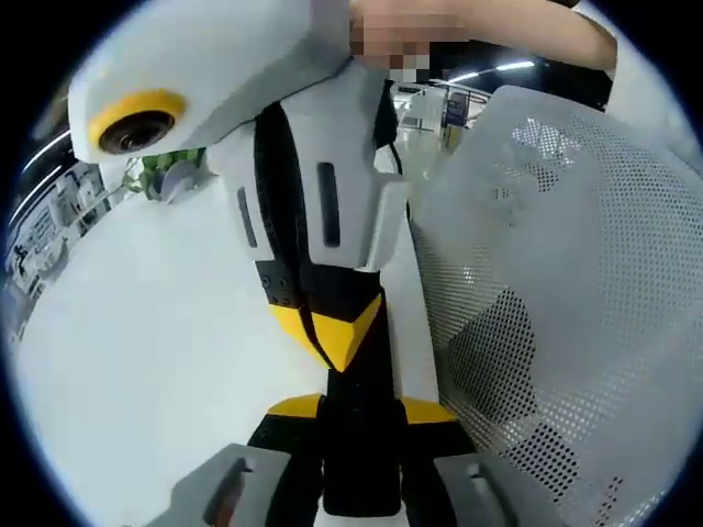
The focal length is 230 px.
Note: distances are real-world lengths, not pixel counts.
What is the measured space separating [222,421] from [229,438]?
0.013 meters

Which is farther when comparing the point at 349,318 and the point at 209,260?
the point at 209,260

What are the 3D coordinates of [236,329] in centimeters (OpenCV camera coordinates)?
(-9.9, 3.7, 15.9)

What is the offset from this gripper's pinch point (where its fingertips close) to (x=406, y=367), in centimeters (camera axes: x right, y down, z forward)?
(3.1, 0.5, 1.9)

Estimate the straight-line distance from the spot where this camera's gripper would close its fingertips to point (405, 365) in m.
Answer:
0.037

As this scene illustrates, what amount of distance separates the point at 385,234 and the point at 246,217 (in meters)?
0.060

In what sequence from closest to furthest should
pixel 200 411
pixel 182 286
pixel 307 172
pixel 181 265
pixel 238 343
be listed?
pixel 307 172, pixel 200 411, pixel 238 343, pixel 182 286, pixel 181 265

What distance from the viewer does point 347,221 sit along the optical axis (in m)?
0.064

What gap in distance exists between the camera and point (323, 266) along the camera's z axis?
0.260ft

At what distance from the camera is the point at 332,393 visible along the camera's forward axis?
0.364ft

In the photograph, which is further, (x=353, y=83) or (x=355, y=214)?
(x=355, y=214)

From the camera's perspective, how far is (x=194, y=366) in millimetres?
132

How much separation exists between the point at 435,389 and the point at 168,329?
22.3 centimetres

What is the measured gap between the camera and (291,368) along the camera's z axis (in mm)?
141

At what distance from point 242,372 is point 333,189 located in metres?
0.135

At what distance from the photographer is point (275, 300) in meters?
0.103

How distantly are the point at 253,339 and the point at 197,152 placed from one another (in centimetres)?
51.6

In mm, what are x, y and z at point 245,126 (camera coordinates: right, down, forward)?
(-42, -55, 61)

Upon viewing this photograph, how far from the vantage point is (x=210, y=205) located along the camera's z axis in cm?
33.4

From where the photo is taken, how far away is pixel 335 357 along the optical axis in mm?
107

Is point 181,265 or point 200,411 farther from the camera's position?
point 181,265

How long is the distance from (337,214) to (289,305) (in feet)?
0.172

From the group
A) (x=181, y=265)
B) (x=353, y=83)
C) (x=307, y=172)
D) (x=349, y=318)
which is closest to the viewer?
(x=353, y=83)

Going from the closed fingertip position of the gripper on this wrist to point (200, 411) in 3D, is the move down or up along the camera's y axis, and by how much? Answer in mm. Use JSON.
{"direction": "down", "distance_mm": 35}

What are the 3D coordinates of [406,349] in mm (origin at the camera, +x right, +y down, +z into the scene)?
(30, 46, 153)

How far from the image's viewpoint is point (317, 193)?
63 millimetres

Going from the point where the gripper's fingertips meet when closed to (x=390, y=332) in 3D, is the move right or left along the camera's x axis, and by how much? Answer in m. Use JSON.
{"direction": "right", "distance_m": 0.022}
